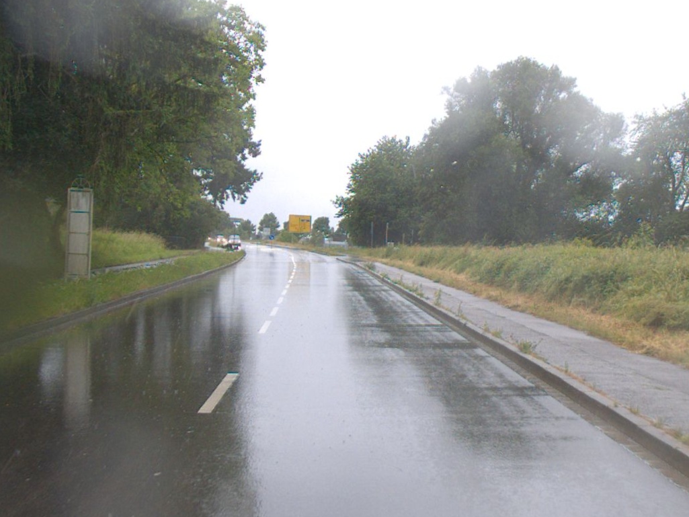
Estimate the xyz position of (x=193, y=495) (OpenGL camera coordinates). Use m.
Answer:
(-0.92, -1.37, -6.66)

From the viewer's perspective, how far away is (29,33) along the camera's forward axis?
26.1m

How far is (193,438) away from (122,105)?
74.6ft

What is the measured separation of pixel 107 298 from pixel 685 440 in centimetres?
1844

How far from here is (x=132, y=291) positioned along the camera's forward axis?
28.5 metres

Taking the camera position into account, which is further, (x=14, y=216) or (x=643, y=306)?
(x=14, y=216)

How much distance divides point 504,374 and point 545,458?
214 inches

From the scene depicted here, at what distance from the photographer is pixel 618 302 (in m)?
21.3

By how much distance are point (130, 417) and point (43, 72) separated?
65.0 ft

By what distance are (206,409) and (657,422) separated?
13.6ft

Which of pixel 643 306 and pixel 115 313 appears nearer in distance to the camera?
pixel 643 306

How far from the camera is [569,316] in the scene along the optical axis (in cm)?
2097

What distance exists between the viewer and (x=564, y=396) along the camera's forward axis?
11.4 m

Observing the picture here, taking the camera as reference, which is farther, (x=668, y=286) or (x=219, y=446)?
(x=668, y=286)

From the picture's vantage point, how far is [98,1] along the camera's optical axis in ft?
86.6

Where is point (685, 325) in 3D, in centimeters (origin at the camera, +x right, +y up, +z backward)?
(548, -102, -1724)

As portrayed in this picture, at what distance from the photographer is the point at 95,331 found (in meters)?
23.0

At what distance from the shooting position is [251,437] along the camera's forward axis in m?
8.65

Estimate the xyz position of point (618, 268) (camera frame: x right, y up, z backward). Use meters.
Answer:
(5.82, -0.20, -22.88)

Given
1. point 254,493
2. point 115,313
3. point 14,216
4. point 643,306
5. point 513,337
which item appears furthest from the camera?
point 14,216

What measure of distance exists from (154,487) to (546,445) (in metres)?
3.18

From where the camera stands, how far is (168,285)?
34.5 m

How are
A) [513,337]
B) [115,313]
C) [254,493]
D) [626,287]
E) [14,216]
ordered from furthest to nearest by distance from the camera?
[14,216]
[115,313]
[626,287]
[513,337]
[254,493]
